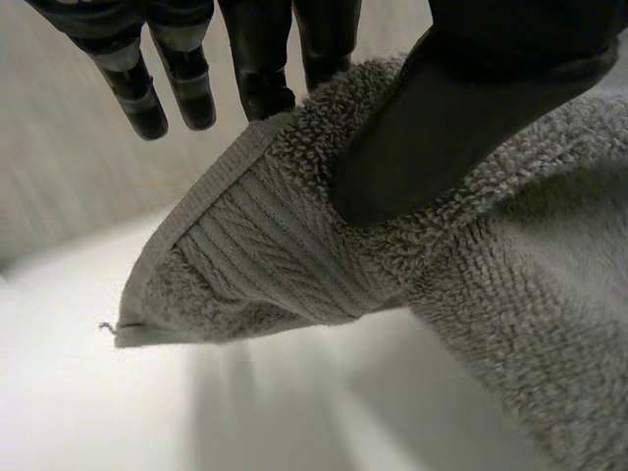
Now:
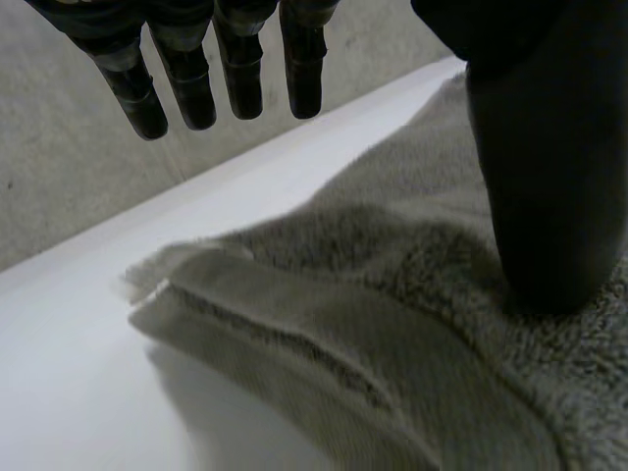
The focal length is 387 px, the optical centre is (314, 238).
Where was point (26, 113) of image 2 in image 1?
[225, 78]
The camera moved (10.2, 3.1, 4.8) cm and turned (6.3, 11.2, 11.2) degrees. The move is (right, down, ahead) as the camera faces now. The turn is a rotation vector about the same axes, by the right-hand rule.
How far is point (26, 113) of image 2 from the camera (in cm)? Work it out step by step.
In image 1: (225, 78)
Lens distortion: small
Without the rotation = (225, 78) rotated by (-6.3, -11.2, -11.2) degrees = (119, 144)
Disparity in x = 119 - 26 = 93 px
Pixels from centre = 119 - 314 = -195 px
Depth = (focal length * move right - pixels from centre * move ahead) / disparity = (387 * 10.2 - (-195) * 4.8) / 93 = (3947.4 - (-936)) / 93 = 4883.4 / 93 = 52.5 cm
